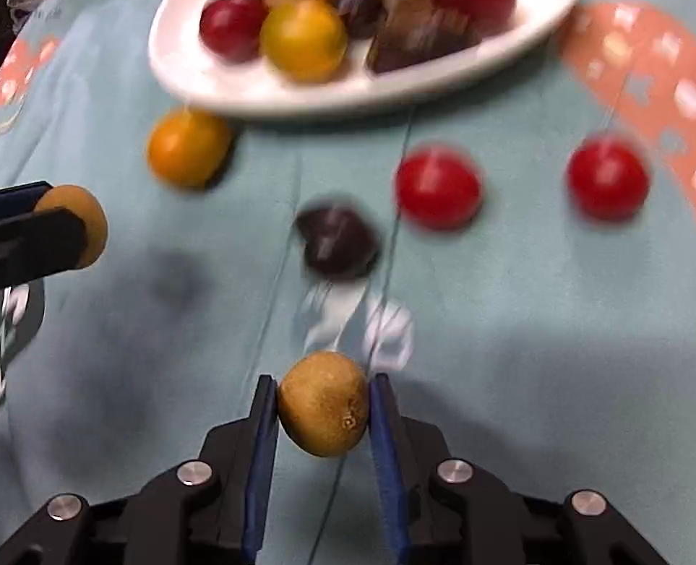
What distance is the brownish-yellow fruit located at <325, 415> from the camera at? (Unit: cm) No need to be exact.
11 cm
How far are the point at <153, 224> and the point at <269, 134> from each other? (Unit: cm) No need to be exact.
7 cm
What distance is the point at <272, 183> from the camera at? (Unit: cm) No need to be exact.
19 cm
Is it the case that the point at <667, 511> lies farther from the camera than the point at <575, 238>? (yes/no)
no
How far from the camera would you say the point at <153, 224> is? (Unit: cm) No need to be exact.
20 cm
How far into the scene is the point at <417, 372>, counting from the camera? (Unit: cm) No need to be exact.
15 cm
Okay, the point at <269, 134> versus the point at <694, 386>: which one's closer to the camera?
the point at <694, 386>
How far off is the point at <694, 386> from the brownish-yellow fruit located at <325, 415>? (Unit: cm) No need to be exact.
13 cm
